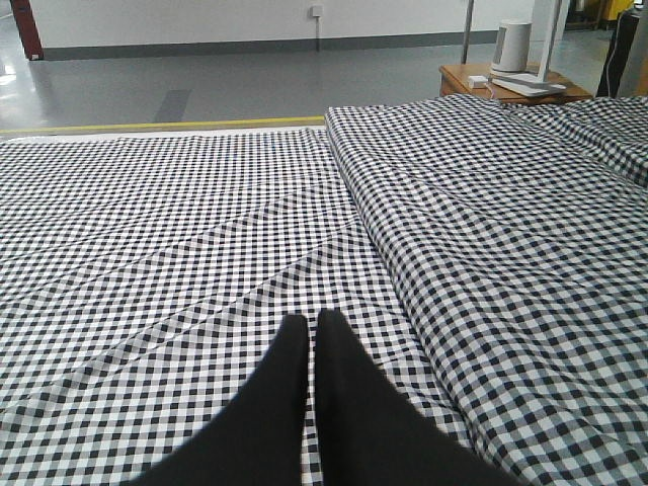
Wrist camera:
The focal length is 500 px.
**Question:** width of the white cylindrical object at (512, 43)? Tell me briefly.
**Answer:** Approximately 12.2 cm.

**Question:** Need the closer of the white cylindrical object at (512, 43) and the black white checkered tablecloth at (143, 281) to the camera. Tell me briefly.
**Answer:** It looks like the black white checkered tablecloth is nearer.

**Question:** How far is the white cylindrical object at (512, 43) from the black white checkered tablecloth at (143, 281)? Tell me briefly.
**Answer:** approx 164.8 cm

